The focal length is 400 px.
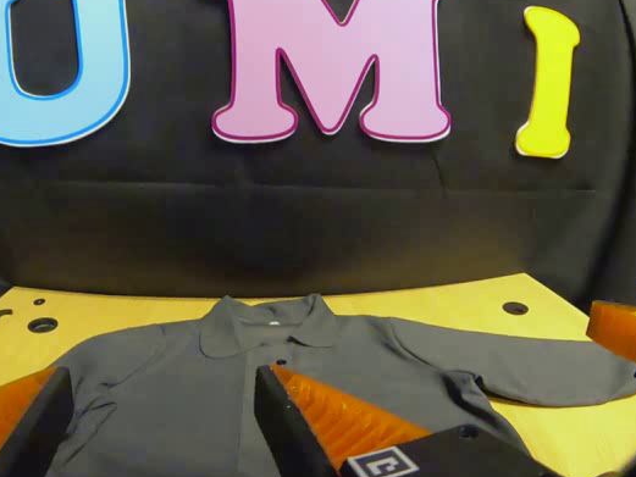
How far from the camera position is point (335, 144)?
0.55 metres

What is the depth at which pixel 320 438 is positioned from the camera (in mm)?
109

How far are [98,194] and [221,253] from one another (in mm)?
223

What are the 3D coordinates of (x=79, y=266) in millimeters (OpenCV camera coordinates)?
(-407, 65, 588)

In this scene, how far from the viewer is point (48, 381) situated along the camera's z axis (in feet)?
0.38

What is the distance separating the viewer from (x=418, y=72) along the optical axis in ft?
1.67

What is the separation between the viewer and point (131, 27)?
396 millimetres

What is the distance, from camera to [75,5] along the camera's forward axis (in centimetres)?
35.4

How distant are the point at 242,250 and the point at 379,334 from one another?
264 millimetres

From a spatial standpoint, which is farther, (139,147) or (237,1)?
(139,147)

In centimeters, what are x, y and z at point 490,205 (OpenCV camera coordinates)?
(31.7, -5.4, 65.6)

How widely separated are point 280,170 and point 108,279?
376 millimetres

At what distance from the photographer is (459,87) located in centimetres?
52.8

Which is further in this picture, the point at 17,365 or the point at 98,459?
the point at 17,365

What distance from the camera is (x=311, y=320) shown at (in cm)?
60.4

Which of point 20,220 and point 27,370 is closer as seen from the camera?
point 27,370

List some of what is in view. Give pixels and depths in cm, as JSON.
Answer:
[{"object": "bench", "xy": [117, 322], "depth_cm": 55.3}, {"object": "dark grey long-sleeved collared shirt", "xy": [167, 432], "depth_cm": 34.3}]

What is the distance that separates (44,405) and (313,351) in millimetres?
461
